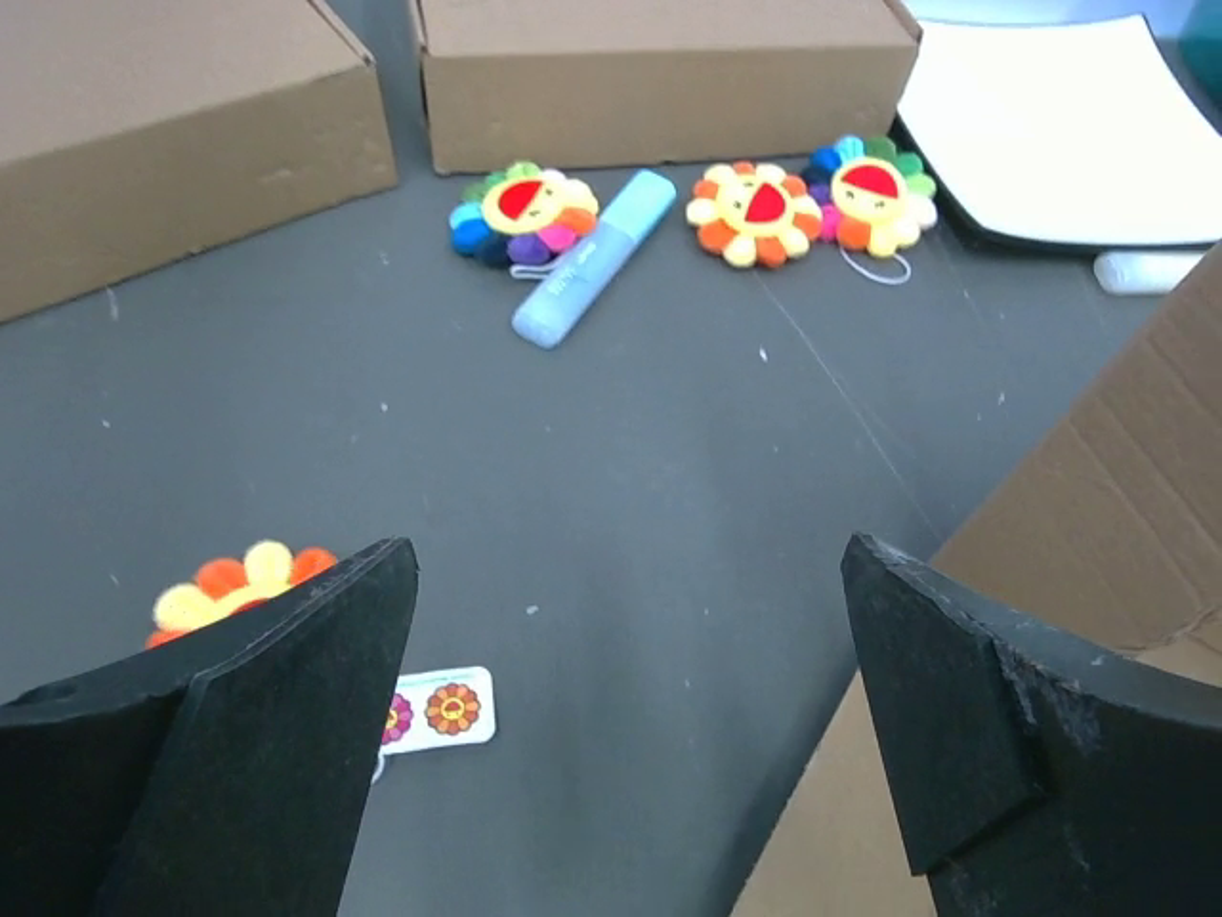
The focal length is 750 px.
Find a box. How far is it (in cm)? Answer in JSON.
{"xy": [566, 85], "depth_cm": 36.0}
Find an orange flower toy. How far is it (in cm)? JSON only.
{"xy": [226, 587], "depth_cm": 23.7}
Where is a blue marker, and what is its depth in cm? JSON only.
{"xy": [583, 272], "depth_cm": 33.7}
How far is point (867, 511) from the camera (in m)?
0.303
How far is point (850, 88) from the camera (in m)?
0.398
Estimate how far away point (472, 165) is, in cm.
38.2
